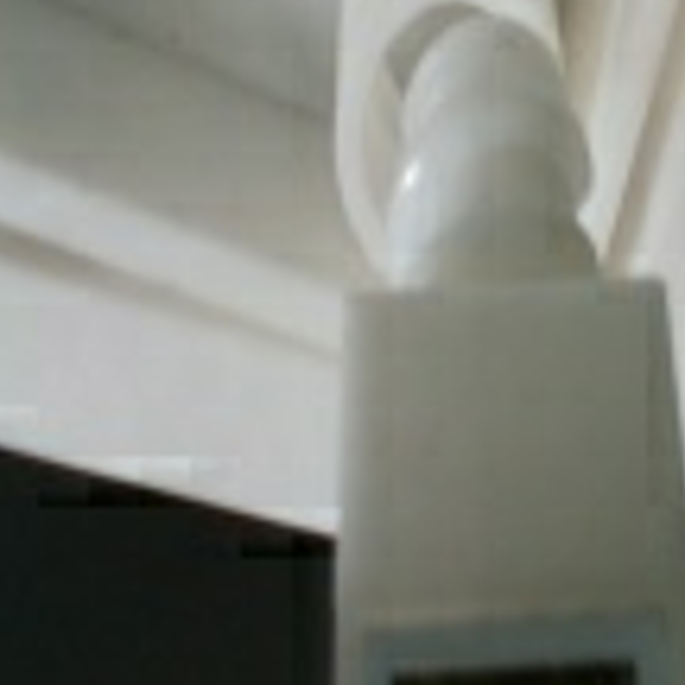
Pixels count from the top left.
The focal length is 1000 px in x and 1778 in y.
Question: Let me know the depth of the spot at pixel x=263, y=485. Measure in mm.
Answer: 163 millimeters.

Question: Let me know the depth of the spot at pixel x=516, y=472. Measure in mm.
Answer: 78 millimeters.

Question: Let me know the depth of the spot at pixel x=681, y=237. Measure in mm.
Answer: 145 millimeters.

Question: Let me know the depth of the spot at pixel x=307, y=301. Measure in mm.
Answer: 151 millimeters.

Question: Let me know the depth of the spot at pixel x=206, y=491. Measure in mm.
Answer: 164 millimeters.

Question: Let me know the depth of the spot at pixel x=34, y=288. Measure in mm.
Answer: 152 millimeters.

